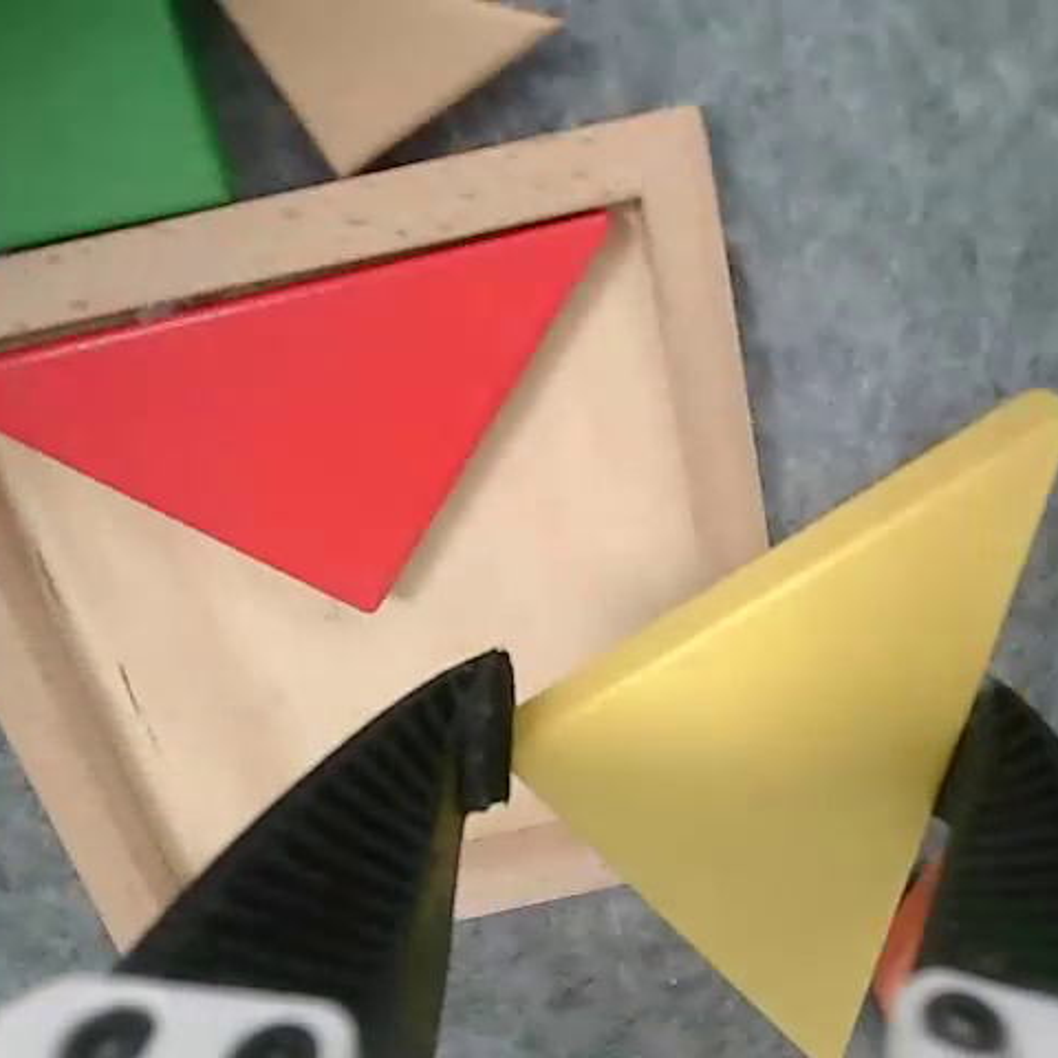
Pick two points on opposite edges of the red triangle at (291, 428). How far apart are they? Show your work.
True size: about 4.5 cm
Edges: (260, 294), (331, 594)
Apparent size = sqrt((331 - 260)^2 + (594 - 294)^2) = 308 px
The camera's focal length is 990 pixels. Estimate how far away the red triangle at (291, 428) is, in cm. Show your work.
Depth = focal length * true size / apparent size = 990 * 4.5 / 308 = 14.5 cm
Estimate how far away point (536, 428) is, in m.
0.147
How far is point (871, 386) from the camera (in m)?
0.157
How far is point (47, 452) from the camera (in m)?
0.136
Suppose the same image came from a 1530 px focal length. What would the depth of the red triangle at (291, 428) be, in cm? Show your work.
Depth = focal length * true size / apparent size = 1530 * 4.5 / 308 = 22.4 cm
